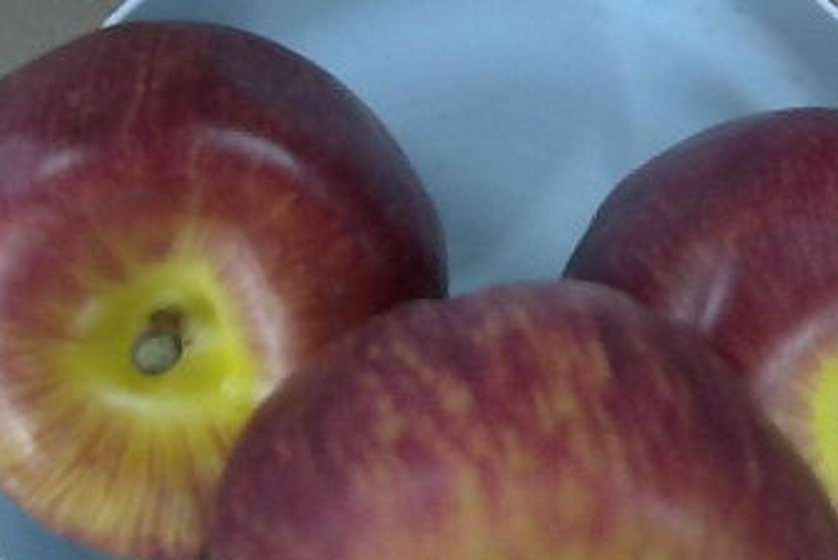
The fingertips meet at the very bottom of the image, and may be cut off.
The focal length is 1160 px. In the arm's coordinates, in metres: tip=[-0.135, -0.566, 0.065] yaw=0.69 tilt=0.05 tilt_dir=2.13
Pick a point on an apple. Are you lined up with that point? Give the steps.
Apple: pixel (167, 207)
Spot straight below the gripper: (494, 393)
Gap right in the picture ≈ -0.046 m
Gap up in the picture ≈ 0.048 m
Picture right, in the arm's axes = (cos(yaw), sin(yaw)) = (cos(0.69), sin(0.69)) = (0.771, 0.637)
Picture up, in the arm's axes = (-sin(yaw), cos(yaw)) = (-0.637, 0.771)
Move = gap right * picture right + gap up * picture up = -0.046 * (0.771, 0.637) + 0.048 * (-0.637, 0.771) = (-0.066, 0.008) m
Goal = tip + move = (-0.135, -0.566) + (-0.066, 0.008) = (-0.201, -0.558) m
Length of the move = sqrt((-0.066)^2 + 0.008^2) = 0.066 m
Lined up (within 0.02 m)? 0.066 >= 0.02, so no
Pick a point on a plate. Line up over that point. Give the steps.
Plate: pixel (538, 26)
Spot straight below the gripper: (494, 393)
Gap right in the picture ≈ 0.009 m
Gap up in the picture ≈ 0.072 m
Picture right, in the arm's axes = (cos(yaw), sin(yaw)) = (cos(0.69), sin(0.69)) = (0.771, 0.637)
Picture up, in the arm's axes = (-sin(yaw), cos(yaw)) = (-0.637, 0.771)
Move = gap right * picture right + gap up * picture up = 0.009 * (0.771, 0.637) + 0.072 * (-0.637, 0.771) = (-0.039, 0.061) m
Goal = tip + move = (-0.135, -0.566) + (-0.039, 0.061) = (-0.174, -0.505) m
Length of the move = sqrt((-0.039)^2 + 0.061^2) = 0.072 m
Lined up before moving (within 0.02 m)? 0.072 >= 0.02, so no
